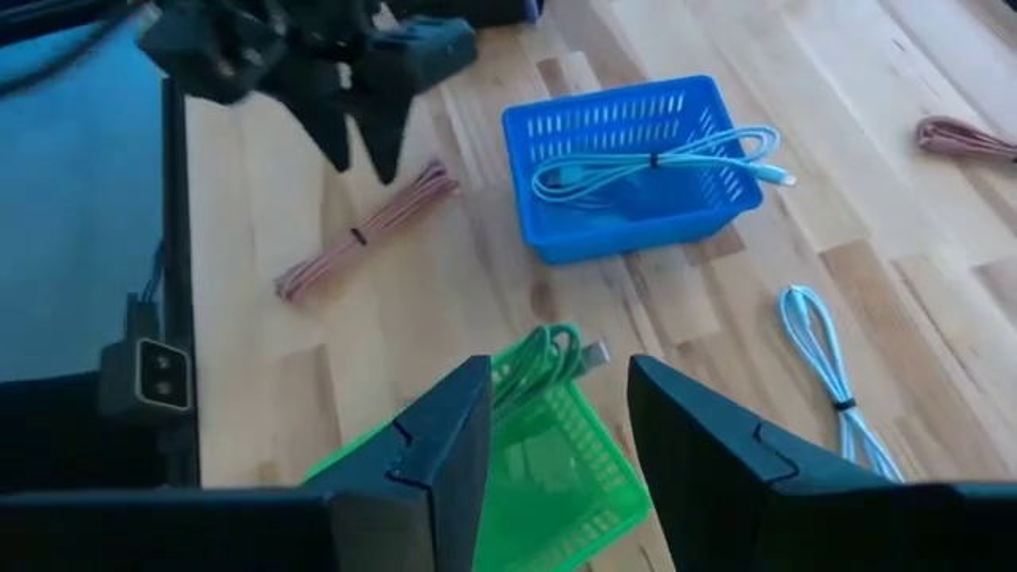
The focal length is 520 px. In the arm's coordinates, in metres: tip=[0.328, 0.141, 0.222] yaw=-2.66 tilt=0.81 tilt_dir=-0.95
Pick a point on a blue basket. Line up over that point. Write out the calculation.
Blue basket: pixel (636, 166)
Going straight down, the gripper lands at: (587, 477)
Gap right in the image ≈ 0.046 m
Gap up in the image ≈ 0.206 m
Image right, in the arm's axes = (cos(yaw), sin(yaw)) = (cos(-2.66), sin(-2.66)) = (-0.886, -0.463)
Image up, in the arm's axes = (-sin(yaw), cos(yaw)) = (0.463, -0.886)
Move = gap right * image right + gap up * image up = 0.046 * (-0.886, -0.463) + 0.206 * (0.463, -0.886) = (0.055, -0.204) m
New position = tip + move = (0.328, 0.141) + (0.055, -0.204) = (0.383, -0.063) m
Distance to move = sqrt(0.055^2 + (-0.204)^2) = 0.211 m
Lined up before moving (within 0.02 m)? 0.211 >= 0.02, so no
